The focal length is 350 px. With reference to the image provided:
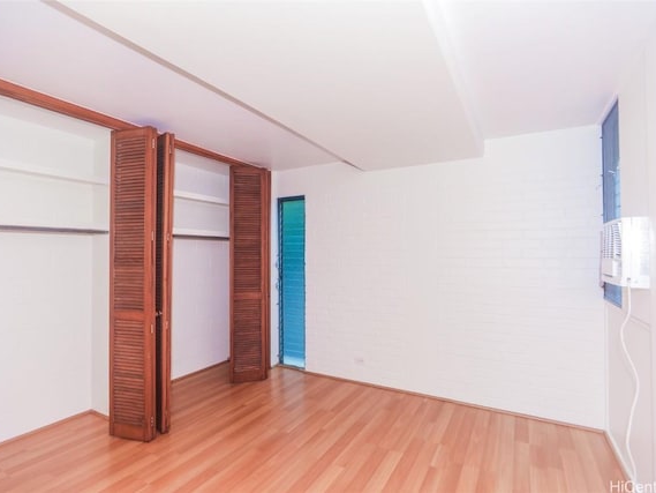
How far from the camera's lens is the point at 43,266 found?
292 centimetres

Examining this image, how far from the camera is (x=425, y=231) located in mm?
3560

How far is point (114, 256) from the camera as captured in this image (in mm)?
2845

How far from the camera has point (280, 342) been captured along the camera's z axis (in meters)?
4.59

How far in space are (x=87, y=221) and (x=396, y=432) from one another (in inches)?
126

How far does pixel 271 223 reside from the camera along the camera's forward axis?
451 centimetres

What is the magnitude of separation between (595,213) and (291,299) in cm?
332

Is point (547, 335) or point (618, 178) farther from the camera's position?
point (547, 335)

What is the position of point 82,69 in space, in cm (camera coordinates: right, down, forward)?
(-141, -102, 205)

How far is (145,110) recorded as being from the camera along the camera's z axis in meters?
2.63

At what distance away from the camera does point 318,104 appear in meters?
2.18

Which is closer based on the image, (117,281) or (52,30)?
(52,30)

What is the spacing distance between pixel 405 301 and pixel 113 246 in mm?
2727

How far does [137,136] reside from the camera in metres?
2.78

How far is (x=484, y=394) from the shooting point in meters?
3.25

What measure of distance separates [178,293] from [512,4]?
3.93 meters

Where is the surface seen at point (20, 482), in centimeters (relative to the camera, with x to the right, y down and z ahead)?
(-193, 148, 225)

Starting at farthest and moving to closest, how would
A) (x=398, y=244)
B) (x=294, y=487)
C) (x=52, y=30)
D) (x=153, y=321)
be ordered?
(x=398, y=244) > (x=153, y=321) > (x=294, y=487) > (x=52, y=30)

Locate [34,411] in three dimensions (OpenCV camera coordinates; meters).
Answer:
(-2.35, 1.32, 2.86)

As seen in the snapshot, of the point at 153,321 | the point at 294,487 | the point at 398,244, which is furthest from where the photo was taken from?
the point at 398,244

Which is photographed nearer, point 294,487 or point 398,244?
point 294,487

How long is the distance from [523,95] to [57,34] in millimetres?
2748

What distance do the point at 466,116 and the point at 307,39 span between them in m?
1.30
